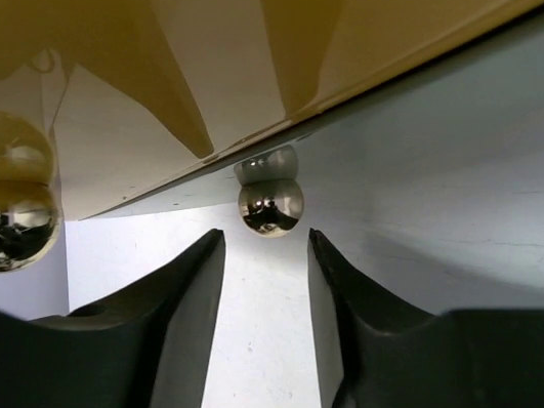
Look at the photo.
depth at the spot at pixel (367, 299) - 8.5 centimeters
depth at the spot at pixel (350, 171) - 18.7 centimeters
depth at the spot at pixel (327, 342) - 9.1 centimeters
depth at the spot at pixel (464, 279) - 14.6 centimeters
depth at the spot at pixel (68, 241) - 65.4 centimeters
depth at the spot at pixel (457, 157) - 14.6 centimeters
